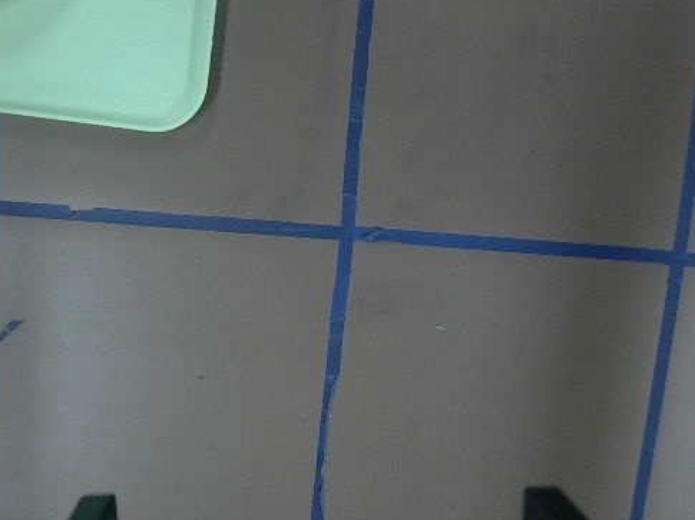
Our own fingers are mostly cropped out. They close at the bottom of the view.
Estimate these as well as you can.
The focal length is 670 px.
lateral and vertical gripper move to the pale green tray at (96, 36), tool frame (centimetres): left 13, up 18
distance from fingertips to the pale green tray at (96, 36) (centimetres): 37
